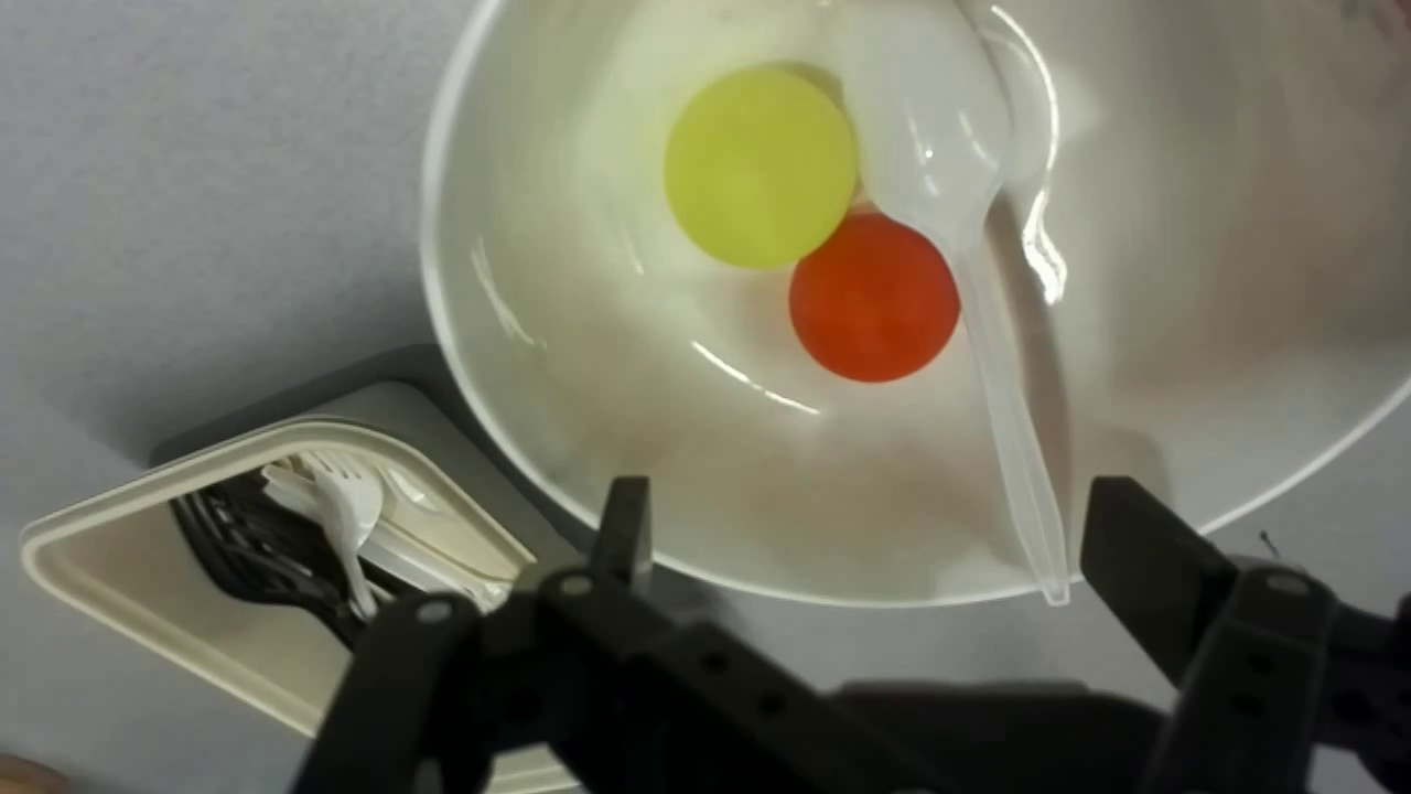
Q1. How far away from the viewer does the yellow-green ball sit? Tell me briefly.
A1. 17.7 centimeters.

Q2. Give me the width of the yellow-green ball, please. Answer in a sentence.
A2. My estimate is 4.3 centimeters.

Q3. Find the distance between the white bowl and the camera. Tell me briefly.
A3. Looks like 19.0 centimeters.

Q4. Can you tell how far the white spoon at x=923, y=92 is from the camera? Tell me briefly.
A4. Estimated at 17.6 centimeters.

